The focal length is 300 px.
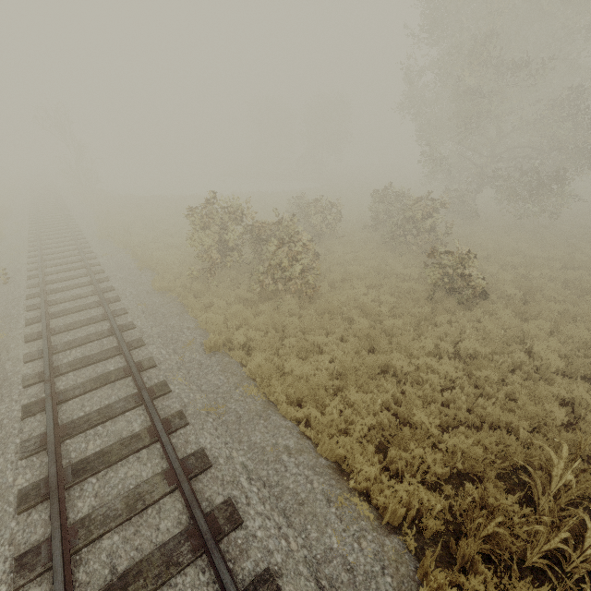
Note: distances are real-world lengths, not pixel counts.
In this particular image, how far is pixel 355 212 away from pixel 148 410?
822 inches

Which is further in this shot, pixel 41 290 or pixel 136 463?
pixel 41 290

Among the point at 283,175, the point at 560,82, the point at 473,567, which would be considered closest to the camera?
the point at 473,567

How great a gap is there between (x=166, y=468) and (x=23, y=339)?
6405mm

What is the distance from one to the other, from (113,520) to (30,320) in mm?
7394

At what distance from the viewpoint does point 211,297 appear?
11.0 metres

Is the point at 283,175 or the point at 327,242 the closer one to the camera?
the point at 327,242

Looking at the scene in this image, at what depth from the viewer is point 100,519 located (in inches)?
163

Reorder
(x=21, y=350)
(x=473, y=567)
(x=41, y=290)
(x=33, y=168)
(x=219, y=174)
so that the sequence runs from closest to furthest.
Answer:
(x=473, y=567) → (x=21, y=350) → (x=41, y=290) → (x=219, y=174) → (x=33, y=168)

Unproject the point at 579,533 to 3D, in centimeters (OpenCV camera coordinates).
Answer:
(406, 340, 422)

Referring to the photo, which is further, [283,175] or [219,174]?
[219,174]

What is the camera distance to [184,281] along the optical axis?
38.2 feet

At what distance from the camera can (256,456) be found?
17.0 ft

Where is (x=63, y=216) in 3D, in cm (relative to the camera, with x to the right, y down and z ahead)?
(-1644, -559, 2092)

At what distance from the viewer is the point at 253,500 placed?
4426mm

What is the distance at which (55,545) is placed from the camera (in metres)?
3.72

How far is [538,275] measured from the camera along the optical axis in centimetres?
1288

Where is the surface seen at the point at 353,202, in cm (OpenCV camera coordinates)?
(526, -845, 2691)

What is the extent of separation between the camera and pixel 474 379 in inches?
288

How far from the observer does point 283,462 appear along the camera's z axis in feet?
16.7

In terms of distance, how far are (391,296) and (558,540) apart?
307 inches
